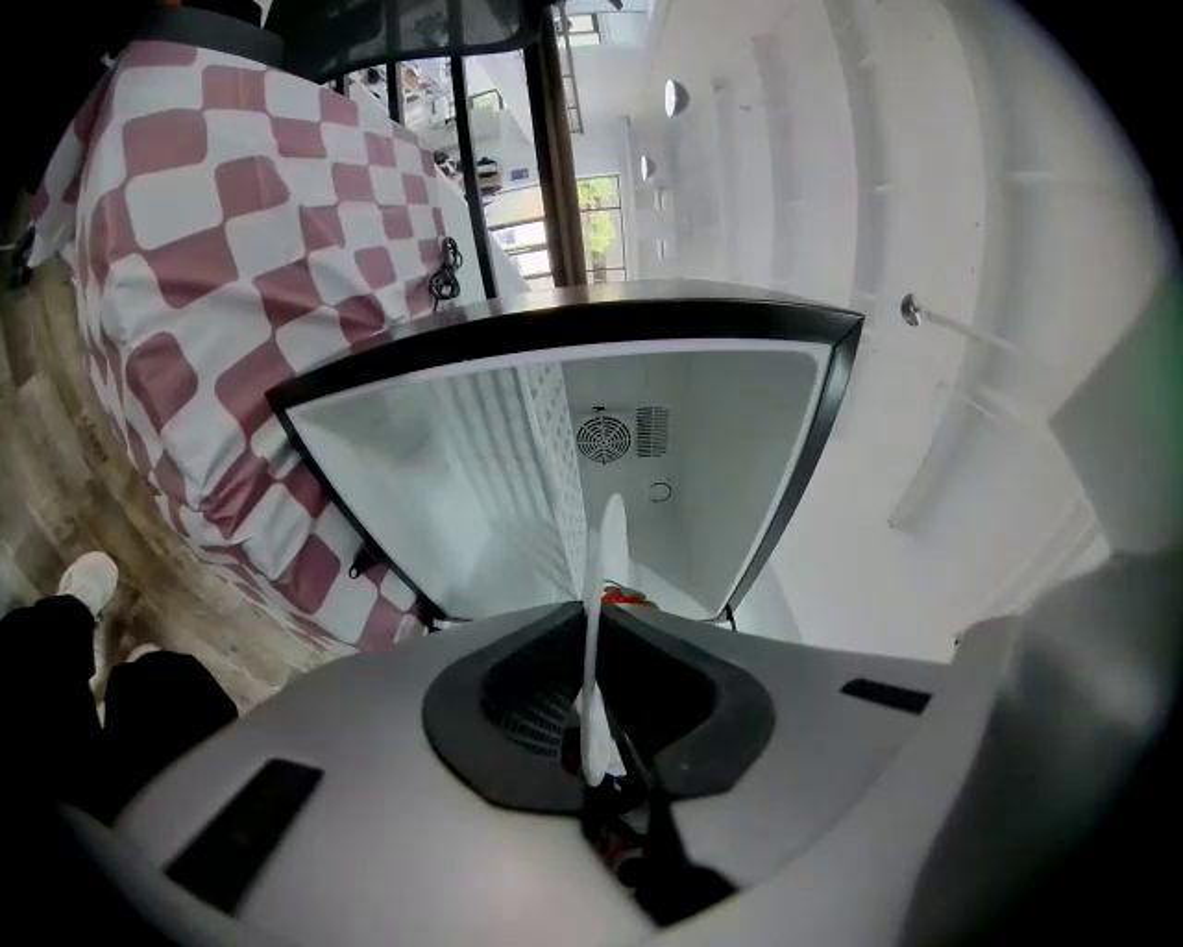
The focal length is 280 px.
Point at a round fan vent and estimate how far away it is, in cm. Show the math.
Location: (605, 439)
Edge pixels: (593, 461), (615, 418)
Size in the image = sqrt((615 - 593)^2 + (461 - 418)^2) = 48 px
True size ≈ 7.4 cm
Depth = focal length * true size / size in the image = 280 * 7.4 / 48 = 43.2 cm
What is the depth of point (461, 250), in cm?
54.5
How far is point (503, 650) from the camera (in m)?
0.069
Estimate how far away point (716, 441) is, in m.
0.307
